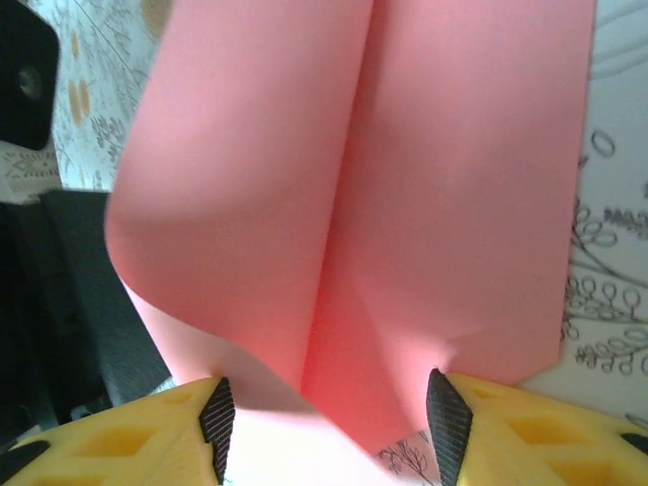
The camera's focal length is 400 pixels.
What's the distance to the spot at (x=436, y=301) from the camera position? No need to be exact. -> The depth of the spot at (x=436, y=301) is 4 in.
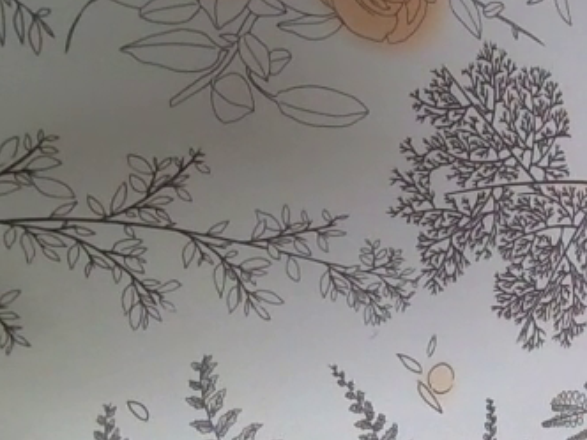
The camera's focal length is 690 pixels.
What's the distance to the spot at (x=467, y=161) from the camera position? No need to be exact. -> The depth of the spot at (x=467, y=161) is 6 in.
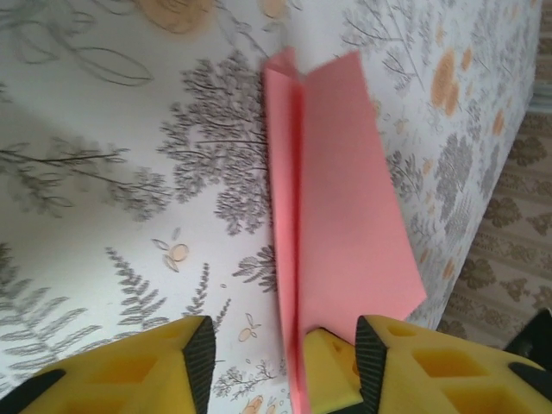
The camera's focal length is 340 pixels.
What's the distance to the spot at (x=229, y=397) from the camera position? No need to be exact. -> The depth of the spot at (x=229, y=397) is 7 in.
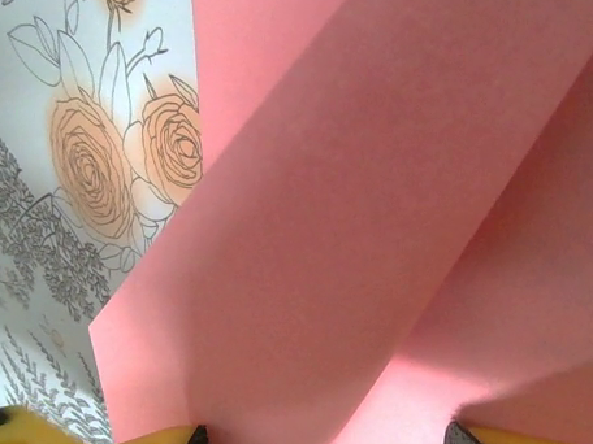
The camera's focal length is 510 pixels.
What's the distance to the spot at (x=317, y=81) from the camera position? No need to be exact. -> The depth of the spot at (x=317, y=81) is 3 in.
